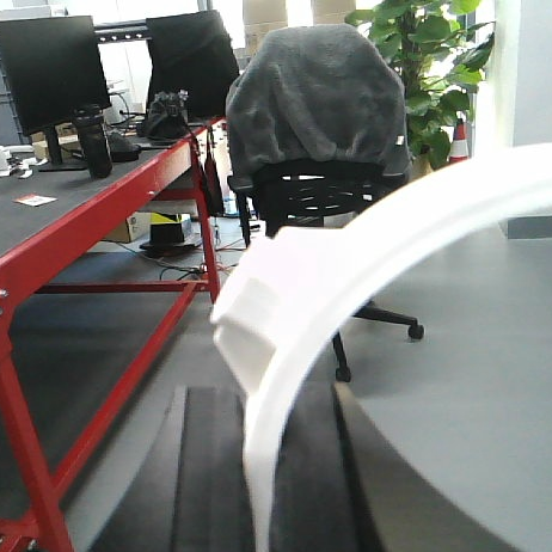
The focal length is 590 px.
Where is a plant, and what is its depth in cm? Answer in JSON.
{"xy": [417, 35], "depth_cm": 281.7}
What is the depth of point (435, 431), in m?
1.678
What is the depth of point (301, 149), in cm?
212.5
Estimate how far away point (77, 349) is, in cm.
236.1
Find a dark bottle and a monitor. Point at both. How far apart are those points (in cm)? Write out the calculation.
Dark bottle: at (87, 120), depth ≈ 167.1 cm
Monitor: at (48, 54), depth ≈ 178.0 cm
Offset in the image plane ≈ 26.6 cm
Depth offset = 178.0 - 167.1 = 10.9 cm
Total distance = √(offset in the image plane² + depth offset²) = √(26.6² + 10.9²) = 28.7 cm
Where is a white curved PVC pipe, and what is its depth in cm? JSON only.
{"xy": [300, 281], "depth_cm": 9.3}
